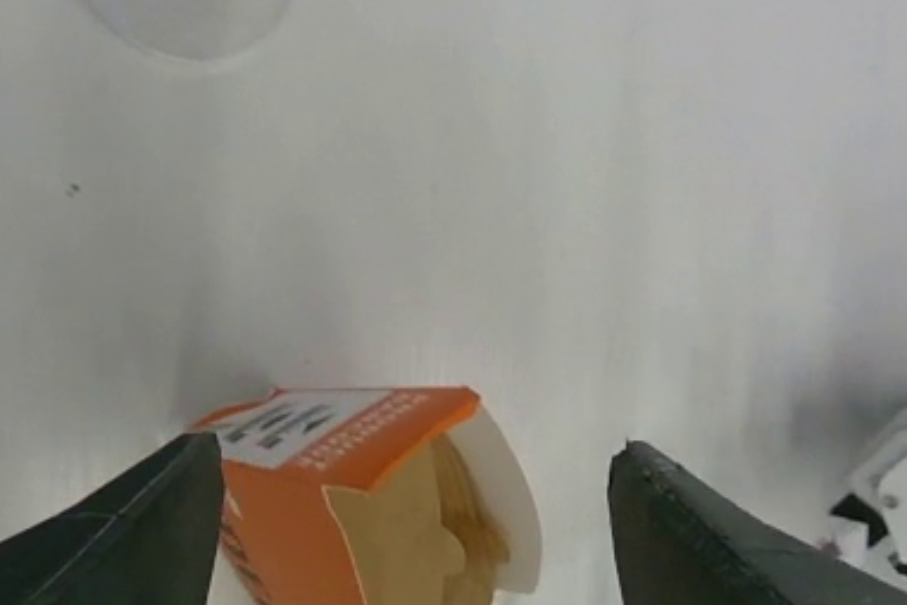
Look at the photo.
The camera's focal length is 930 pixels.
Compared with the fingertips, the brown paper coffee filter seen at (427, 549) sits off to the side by 0.006 meters right.
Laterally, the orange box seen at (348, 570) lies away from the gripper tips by 0.017 meters left.
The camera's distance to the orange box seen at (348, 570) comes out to 0.259 meters.
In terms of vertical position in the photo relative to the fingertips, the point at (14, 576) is further down.
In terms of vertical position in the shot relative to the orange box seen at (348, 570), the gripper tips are further up.
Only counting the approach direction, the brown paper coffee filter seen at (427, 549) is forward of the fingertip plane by 0.064 meters.
